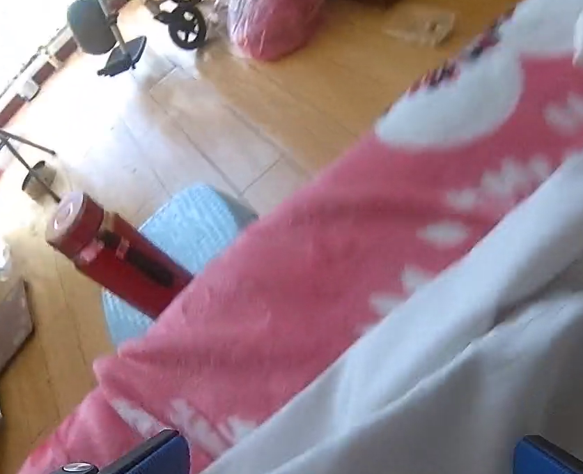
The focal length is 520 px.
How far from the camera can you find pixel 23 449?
105.8 cm

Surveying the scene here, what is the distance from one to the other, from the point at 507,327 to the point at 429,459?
0.05m

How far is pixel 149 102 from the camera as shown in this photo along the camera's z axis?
5.311 feet

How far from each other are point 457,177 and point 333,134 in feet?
2.79

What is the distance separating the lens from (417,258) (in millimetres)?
221

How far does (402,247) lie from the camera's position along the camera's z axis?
0.23 m

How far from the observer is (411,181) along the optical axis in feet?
0.81

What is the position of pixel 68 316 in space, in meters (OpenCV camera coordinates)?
(-0.565, 0.183, 1.212)

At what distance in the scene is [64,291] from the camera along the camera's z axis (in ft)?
4.20

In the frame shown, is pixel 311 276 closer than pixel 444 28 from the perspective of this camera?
Yes

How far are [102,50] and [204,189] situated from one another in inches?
45.72

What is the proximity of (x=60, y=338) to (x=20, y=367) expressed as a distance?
0.602 feet

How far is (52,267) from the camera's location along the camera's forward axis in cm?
138.4

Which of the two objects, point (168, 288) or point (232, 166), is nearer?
point (168, 288)

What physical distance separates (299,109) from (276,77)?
7.10 inches

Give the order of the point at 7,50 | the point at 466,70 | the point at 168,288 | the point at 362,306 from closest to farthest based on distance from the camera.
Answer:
the point at 362,306 → the point at 466,70 → the point at 168,288 → the point at 7,50

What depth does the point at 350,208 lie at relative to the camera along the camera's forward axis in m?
0.26

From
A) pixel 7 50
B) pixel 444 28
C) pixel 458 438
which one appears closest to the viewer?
pixel 458 438

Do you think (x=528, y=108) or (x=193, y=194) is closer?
(x=528, y=108)

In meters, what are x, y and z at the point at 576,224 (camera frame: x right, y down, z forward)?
(0.096, -0.007, 0.157)

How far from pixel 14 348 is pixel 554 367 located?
4.679 ft

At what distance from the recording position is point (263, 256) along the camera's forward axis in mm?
268

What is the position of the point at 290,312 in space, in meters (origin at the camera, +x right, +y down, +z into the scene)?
(-0.001, 0.035, 0.240)
